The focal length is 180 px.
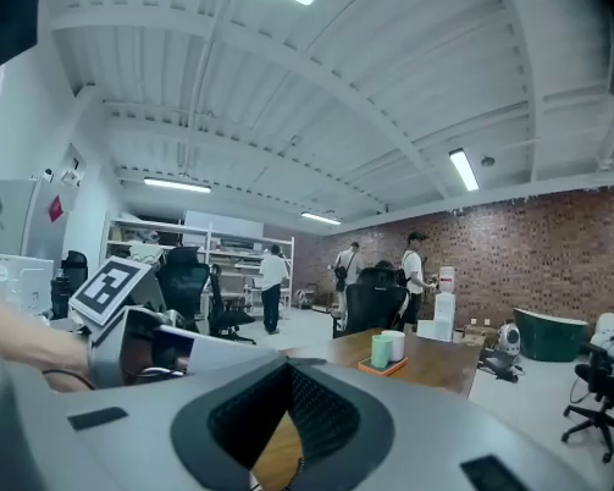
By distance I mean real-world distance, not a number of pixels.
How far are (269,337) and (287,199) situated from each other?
121.83 inches

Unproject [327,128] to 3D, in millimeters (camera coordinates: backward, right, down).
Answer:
(-2168, 282, -1465)

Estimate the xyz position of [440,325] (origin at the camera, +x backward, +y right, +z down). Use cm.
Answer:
(-248.8, 215.7, 120.8)

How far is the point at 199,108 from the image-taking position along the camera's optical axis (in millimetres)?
1705

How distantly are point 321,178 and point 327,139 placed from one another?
911 millimetres

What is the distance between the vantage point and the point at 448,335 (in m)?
2.409

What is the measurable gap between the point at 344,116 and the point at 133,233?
4294 mm

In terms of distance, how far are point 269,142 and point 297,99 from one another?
2.723 feet

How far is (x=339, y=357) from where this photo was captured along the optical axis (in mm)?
586

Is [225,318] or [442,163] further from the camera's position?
[442,163]

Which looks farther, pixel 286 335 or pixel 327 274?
pixel 327 274

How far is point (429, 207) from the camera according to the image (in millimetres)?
3468

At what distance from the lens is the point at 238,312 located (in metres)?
2.175

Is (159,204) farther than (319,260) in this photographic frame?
No

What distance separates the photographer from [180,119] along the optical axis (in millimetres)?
1806

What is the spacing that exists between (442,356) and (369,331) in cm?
40.4

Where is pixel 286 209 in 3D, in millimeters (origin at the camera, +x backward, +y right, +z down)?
(-4546, -503, -898)

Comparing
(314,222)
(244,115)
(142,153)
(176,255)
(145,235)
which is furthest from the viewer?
(314,222)

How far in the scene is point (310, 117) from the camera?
78.69 inches

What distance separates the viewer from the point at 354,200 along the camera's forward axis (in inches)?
164.34

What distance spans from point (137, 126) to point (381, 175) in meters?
3.766

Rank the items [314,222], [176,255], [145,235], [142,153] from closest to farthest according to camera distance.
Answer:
[176,255] → [142,153] → [145,235] → [314,222]

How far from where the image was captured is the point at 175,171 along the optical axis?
117.29 inches
